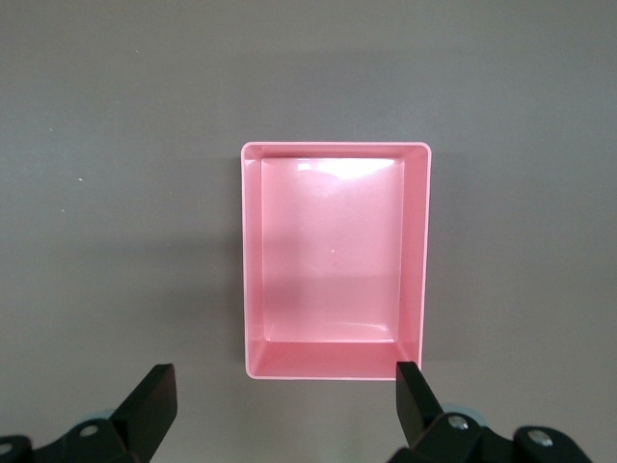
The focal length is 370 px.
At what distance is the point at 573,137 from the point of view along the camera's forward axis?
55.5 centimetres

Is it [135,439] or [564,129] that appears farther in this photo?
[564,129]

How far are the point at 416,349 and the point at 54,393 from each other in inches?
23.97

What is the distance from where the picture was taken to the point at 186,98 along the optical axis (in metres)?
0.561

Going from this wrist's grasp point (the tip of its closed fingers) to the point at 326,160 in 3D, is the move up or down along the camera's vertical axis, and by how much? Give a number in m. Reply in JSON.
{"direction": "up", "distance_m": 0.170}

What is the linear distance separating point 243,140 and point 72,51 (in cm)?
28.8

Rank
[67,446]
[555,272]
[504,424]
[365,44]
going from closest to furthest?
1. [67,446]
2. [365,44]
3. [555,272]
4. [504,424]

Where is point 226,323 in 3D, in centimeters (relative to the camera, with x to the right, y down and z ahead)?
(-13.8, 14.8, 60.8)

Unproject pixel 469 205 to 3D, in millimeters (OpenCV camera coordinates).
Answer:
(245, -42, 573)

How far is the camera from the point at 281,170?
0.573 m

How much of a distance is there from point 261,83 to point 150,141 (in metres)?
0.192

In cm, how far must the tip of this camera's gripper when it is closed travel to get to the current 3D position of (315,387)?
49.7

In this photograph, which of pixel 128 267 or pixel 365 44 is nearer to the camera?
pixel 365 44

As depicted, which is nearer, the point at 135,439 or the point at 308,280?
the point at 135,439

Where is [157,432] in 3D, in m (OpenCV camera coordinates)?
(-0.054, 0.071, 0.131)

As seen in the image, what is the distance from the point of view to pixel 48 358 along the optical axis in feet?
2.051

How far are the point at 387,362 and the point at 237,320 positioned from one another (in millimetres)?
244

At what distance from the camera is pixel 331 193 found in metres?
0.575

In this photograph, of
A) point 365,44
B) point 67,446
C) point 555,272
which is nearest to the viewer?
point 67,446

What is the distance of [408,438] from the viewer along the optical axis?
13.2 centimetres

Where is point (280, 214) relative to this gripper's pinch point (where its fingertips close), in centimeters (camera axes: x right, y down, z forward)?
(-3.7, -8.8, 41.9)

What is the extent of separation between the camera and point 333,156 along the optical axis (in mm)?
560

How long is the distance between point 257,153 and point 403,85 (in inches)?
9.41

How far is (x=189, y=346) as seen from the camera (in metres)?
0.615

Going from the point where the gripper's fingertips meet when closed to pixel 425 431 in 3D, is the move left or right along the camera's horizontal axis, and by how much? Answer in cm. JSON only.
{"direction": "right", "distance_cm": 4.5}

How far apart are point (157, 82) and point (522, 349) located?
2.337ft

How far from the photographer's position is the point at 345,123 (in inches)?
22.09
